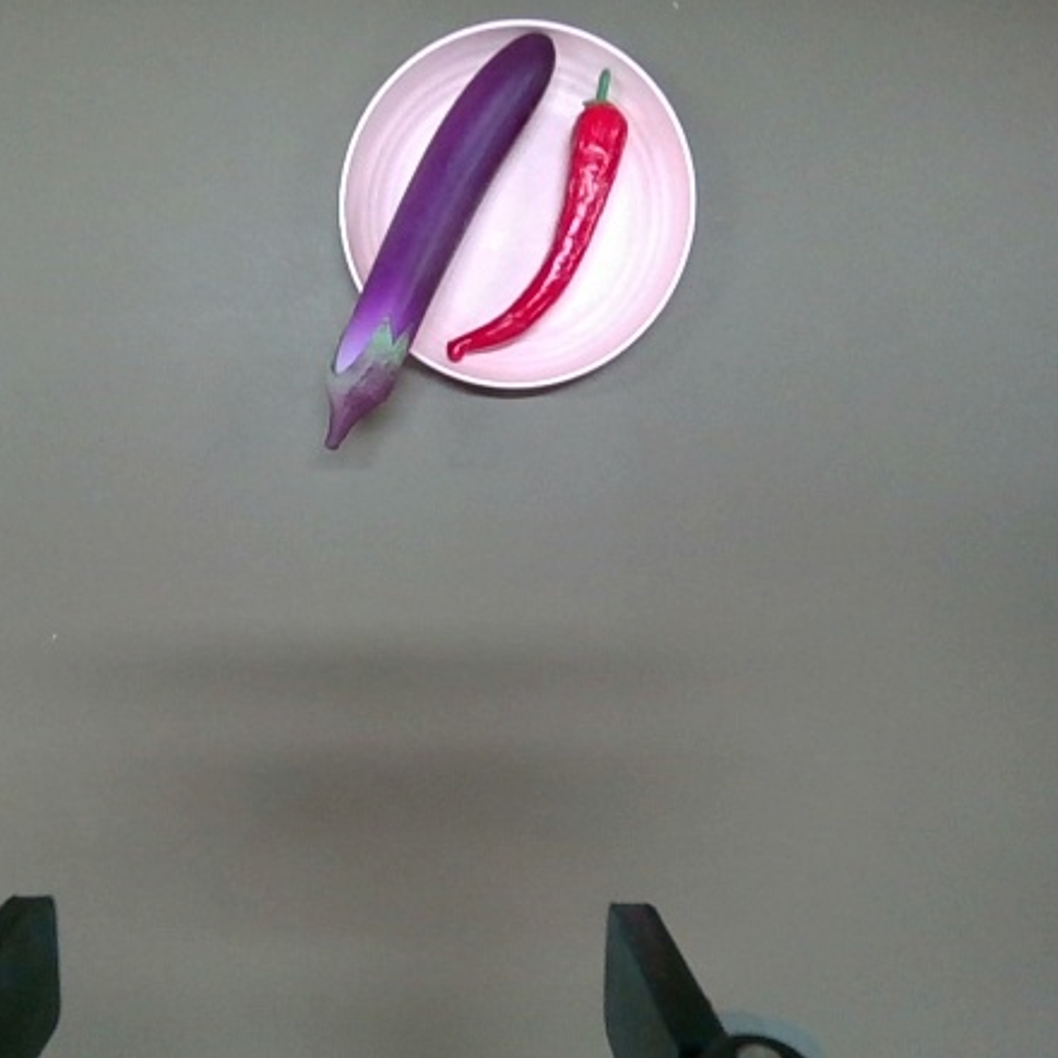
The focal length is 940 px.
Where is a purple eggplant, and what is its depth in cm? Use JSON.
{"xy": [491, 111], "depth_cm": 49.2}
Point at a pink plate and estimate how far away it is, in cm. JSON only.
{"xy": [631, 270], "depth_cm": 53.4}
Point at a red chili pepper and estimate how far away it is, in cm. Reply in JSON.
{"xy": [597, 143], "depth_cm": 50.2}
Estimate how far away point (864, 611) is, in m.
0.561
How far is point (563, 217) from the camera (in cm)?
51.6
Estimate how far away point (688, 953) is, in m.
0.591
